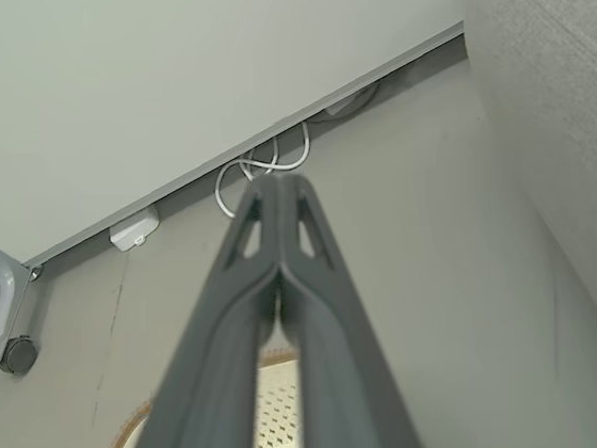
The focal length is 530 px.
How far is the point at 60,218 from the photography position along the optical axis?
3.006 feet

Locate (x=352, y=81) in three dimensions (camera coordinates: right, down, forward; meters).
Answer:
(0.083, -0.221, 0.794)

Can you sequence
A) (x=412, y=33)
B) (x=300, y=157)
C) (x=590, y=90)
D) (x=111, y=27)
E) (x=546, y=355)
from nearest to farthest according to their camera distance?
(x=590, y=90)
(x=546, y=355)
(x=111, y=27)
(x=412, y=33)
(x=300, y=157)

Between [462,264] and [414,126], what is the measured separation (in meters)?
0.256

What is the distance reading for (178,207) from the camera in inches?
38.49

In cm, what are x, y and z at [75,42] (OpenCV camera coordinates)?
(-31.0, -25.0, 68.4)

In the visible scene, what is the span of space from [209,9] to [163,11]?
62 mm

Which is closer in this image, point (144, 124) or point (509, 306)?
point (509, 306)

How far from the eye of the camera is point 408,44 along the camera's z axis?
2.497 ft

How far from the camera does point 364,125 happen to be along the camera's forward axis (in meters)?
0.847

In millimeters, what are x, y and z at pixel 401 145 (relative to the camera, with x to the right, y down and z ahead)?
(153, -118, 778)

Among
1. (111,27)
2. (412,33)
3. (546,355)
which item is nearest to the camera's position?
(546,355)

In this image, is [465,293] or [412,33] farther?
[412,33]

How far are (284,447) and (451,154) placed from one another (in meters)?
0.426

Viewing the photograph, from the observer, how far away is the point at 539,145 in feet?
1.099

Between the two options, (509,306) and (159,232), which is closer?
(509,306)

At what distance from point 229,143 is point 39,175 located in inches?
12.55

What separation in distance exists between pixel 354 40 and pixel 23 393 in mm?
789

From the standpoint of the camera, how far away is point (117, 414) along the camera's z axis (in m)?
0.753

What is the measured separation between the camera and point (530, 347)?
53.3cm

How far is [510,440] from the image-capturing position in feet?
1.633

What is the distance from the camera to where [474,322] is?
22.63 inches

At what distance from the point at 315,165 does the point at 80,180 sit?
394 mm
